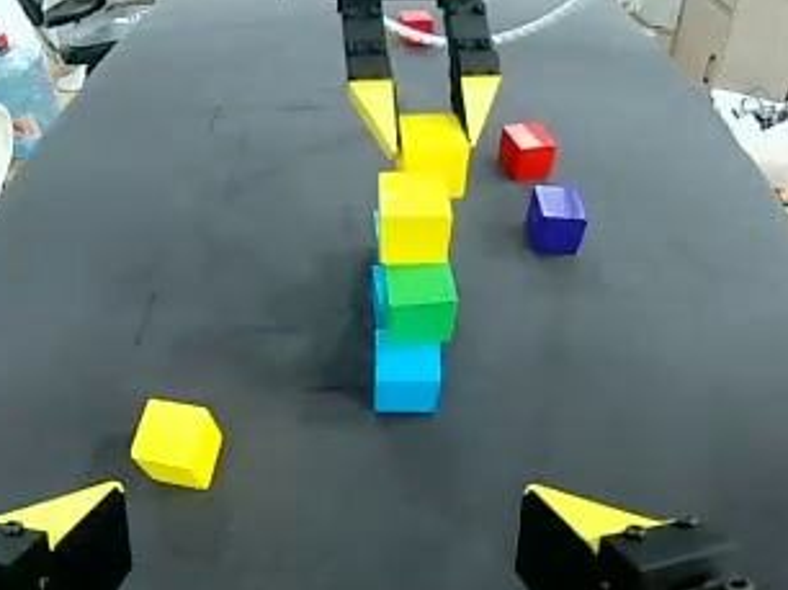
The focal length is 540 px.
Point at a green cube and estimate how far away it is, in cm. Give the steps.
Location: (418, 289)
Opposite edges: (420, 267), (423, 344)
Size in the image = √((423 − 420)² + (344 − 267)²) = 77 px
Real size ≈ 3.6 cm
Distance = focal length × real size / size in the image = 540 × 3.6 / 77 = 25.2 cm
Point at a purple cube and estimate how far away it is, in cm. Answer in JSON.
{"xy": [557, 220], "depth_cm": 30.4}
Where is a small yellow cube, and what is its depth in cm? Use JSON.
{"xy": [436, 148], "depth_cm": 24.5}
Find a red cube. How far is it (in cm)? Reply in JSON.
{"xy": [529, 142], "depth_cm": 35.3}
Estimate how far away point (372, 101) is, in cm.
24.8
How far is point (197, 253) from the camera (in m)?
0.348
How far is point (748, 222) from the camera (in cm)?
33.1
